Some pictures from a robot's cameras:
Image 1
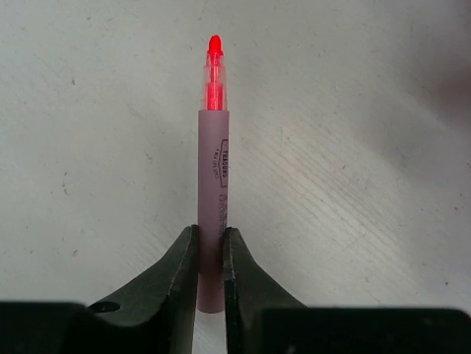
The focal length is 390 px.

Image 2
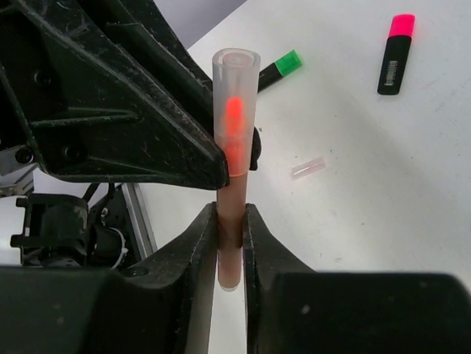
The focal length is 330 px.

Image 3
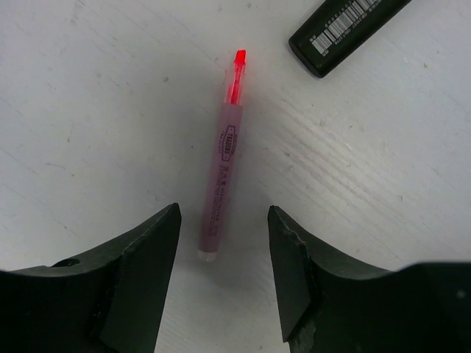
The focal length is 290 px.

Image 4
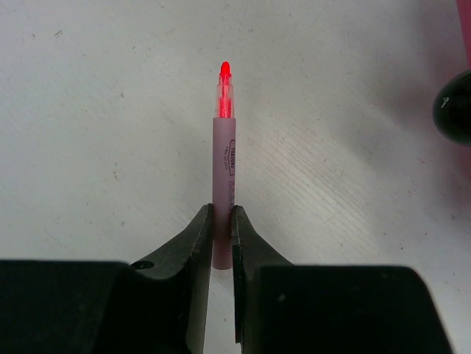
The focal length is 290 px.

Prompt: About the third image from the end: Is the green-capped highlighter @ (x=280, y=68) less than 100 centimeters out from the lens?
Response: yes

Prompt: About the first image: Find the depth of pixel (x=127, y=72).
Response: 20.1 centimeters, roughly.

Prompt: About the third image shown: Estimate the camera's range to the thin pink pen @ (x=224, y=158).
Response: Somewhere near 13.9 centimeters.

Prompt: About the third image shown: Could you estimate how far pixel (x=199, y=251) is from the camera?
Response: It's roughly 15.3 centimeters from the lens.

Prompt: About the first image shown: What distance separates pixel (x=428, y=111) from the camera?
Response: Roughly 19.1 centimeters.

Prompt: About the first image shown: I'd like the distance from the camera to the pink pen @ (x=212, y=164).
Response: Roughly 13.6 centimeters.

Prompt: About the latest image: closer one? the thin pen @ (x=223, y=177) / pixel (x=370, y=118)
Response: I'd say the thin pen @ (x=223, y=177).

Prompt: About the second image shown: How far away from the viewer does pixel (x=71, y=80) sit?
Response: 12.1 centimeters from the camera.

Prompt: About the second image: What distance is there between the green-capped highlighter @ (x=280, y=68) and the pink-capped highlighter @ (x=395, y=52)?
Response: Around 14.8 centimeters, point to point.

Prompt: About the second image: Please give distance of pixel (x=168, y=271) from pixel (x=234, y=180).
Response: Just about 4.7 centimeters.

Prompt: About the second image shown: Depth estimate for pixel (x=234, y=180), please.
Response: Around 11.6 centimeters.

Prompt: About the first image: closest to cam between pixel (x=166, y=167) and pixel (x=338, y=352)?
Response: Pixel (x=338, y=352).

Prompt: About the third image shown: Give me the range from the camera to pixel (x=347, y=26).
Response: 12.3 centimeters or so.

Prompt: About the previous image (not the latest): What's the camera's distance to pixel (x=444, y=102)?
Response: About 13.9 centimeters from the camera.

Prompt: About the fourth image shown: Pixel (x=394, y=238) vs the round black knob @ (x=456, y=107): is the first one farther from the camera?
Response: yes

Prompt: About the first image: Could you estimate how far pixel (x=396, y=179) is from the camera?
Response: Maybe 19.0 centimeters.

